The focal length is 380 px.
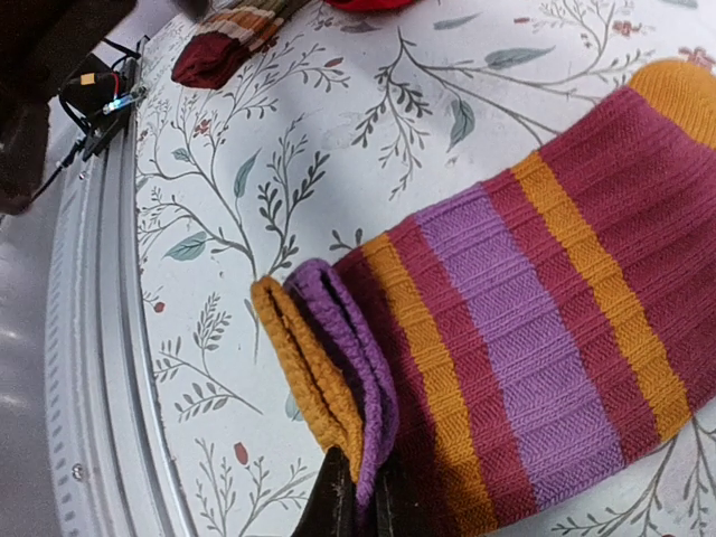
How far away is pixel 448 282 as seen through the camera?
0.102 metres

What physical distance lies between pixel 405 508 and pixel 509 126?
123 mm

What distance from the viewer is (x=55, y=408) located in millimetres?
182

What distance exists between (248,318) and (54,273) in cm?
24.4

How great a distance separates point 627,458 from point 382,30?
8.43 inches

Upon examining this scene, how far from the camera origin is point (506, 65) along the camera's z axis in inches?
5.35

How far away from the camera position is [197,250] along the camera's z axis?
17.0cm

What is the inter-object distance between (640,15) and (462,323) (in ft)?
0.552

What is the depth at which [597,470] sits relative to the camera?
0.226 ft

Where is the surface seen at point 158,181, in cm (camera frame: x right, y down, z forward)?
(-12.9, -5.4, 21.7)

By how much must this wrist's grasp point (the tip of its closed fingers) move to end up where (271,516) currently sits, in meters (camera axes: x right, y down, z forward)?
(-0.030, 0.030, 0.011)

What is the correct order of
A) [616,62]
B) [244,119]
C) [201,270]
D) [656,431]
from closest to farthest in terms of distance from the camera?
[656,431] < [616,62] < [201,270] < [244,119]

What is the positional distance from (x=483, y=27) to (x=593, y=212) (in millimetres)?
116

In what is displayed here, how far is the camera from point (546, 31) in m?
0.135

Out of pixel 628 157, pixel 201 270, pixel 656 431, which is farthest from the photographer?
pixel 201 270

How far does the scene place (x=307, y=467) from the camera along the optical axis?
0.352 feet

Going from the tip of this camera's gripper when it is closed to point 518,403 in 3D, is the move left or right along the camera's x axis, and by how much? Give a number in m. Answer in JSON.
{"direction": "right", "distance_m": 0.037}

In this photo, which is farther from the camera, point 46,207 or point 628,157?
point 46,207

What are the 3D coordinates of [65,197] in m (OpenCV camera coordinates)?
(-0.307, -0.072, 0.311)

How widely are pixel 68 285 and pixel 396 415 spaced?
0.265m

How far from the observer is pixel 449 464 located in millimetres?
83

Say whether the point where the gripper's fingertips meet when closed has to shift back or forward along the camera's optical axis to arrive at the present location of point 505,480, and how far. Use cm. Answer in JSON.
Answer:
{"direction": "back", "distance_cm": 1.7}

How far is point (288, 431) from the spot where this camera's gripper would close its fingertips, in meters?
0.033

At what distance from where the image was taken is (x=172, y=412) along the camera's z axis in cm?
13.9

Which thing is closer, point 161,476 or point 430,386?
point 430,386

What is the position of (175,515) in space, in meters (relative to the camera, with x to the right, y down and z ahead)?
(-0.074, 0.100, 0.119)

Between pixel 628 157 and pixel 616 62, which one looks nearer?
pixel 628 157
